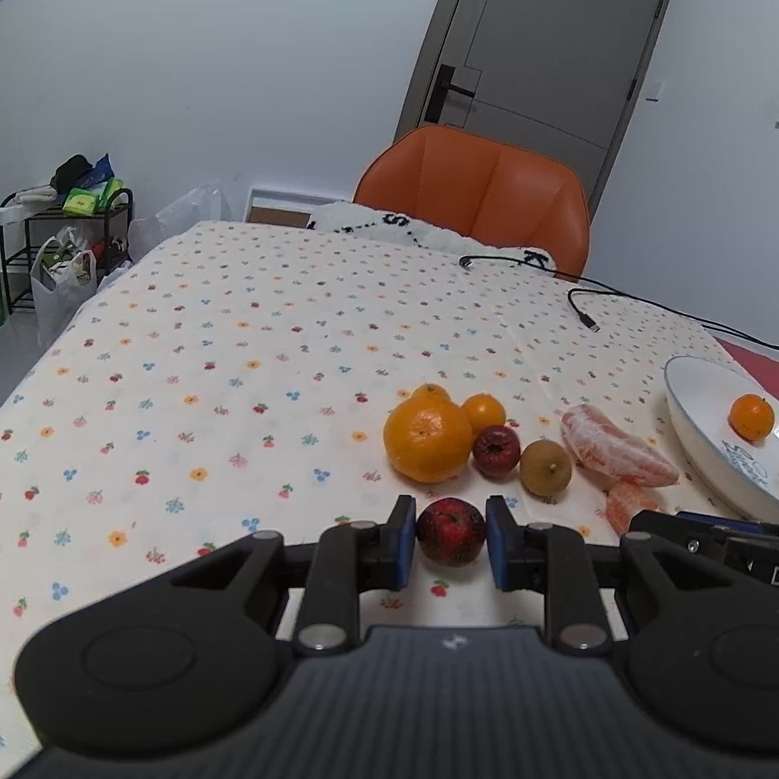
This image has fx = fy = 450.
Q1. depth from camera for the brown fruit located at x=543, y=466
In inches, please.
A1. approximately 8.1 in

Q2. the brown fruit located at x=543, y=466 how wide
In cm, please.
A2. approximately 2.5 cm

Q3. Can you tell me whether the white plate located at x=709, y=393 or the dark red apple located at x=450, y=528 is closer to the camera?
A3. the dark red apple

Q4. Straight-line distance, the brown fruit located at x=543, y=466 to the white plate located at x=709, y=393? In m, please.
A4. approximately 0.240 m

